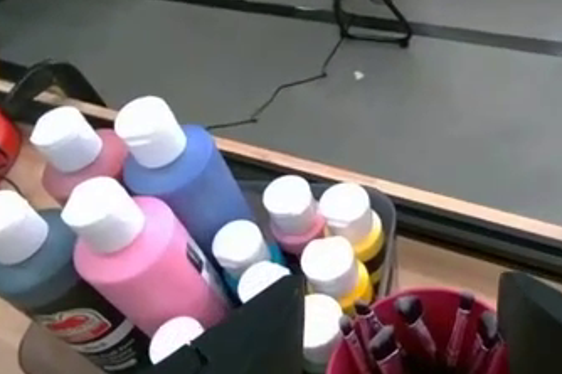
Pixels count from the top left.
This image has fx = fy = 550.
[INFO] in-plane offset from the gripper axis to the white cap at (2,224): left by 6.7 in, down by 1.6 in
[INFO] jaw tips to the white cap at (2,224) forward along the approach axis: 4.9 in
